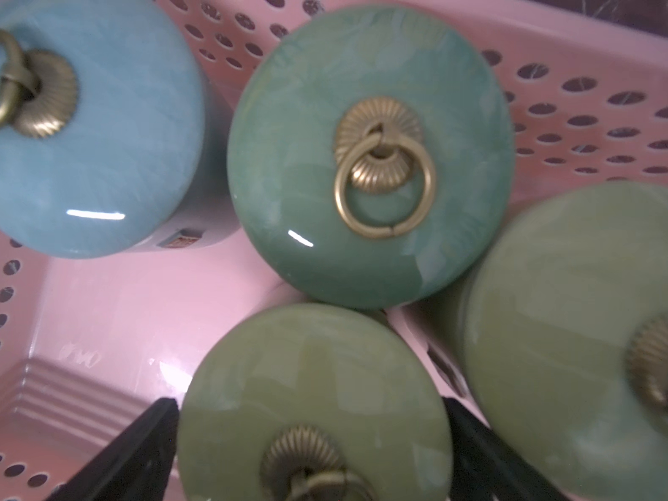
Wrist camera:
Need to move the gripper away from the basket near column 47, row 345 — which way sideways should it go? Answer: right
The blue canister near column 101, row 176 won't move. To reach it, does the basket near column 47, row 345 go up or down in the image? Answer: up
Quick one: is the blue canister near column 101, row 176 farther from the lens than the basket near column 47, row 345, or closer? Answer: closer
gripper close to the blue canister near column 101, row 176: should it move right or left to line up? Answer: left
